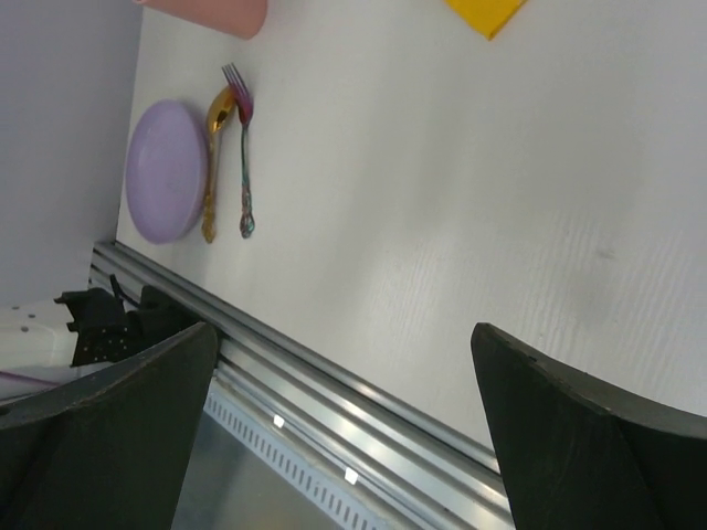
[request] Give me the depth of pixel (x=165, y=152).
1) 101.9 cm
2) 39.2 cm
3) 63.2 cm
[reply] 3)
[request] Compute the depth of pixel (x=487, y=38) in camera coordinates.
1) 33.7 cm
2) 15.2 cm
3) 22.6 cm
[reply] 1)
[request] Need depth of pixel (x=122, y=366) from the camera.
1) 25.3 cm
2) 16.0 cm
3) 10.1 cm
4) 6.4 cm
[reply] 3)
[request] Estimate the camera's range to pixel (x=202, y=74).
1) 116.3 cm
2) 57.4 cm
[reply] 2)
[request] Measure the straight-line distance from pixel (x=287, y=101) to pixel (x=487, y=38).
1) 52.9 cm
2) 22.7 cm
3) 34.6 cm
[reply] 2)
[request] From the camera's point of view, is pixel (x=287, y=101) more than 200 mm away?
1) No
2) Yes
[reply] 2)
